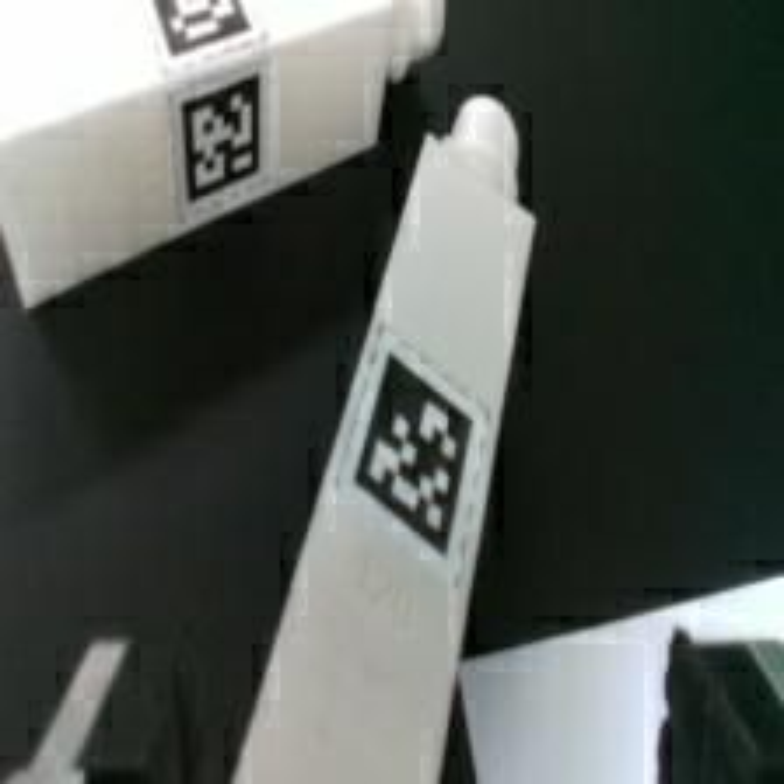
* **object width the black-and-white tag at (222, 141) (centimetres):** 2.4
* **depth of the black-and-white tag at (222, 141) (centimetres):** 14.6
